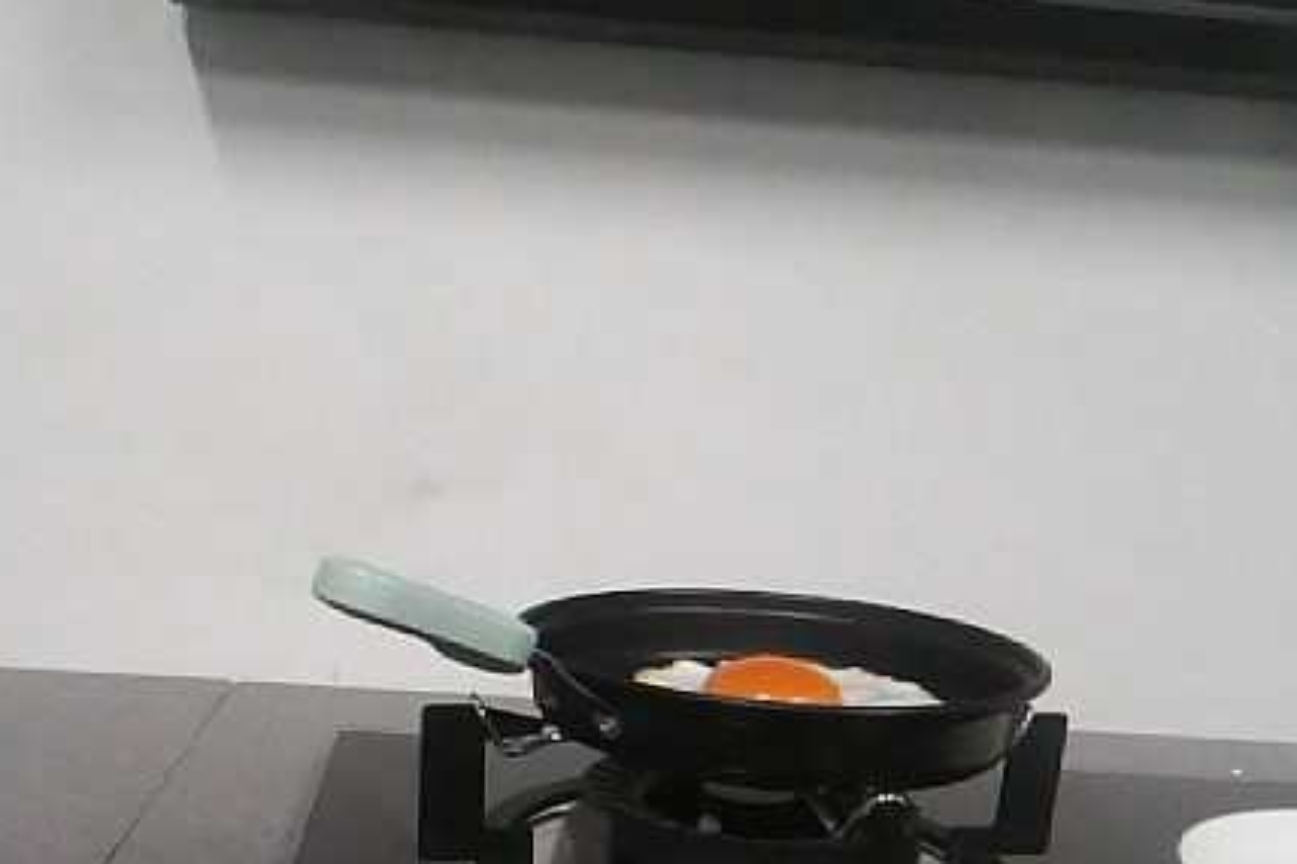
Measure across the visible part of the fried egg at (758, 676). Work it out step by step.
Real span ≈ 9.4 cm
Edge pixels: (638, 667), (925, 689)
Apparent span = sqrt((925 - 638)^2 + (689 - 667)^2) = 288 px
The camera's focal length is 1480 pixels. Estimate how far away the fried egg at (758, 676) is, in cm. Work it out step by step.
Distance = focal length * real span / apparent span = 1480 * 9.4 / 288 = 48.3 cm
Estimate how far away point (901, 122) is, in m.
0.694
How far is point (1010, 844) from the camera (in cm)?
51.5
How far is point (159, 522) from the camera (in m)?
0.726
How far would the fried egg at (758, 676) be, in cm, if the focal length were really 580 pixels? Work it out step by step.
Distance = focal length * real span / apparent span = 580 * 9.4 / 288 = 18.9 cm
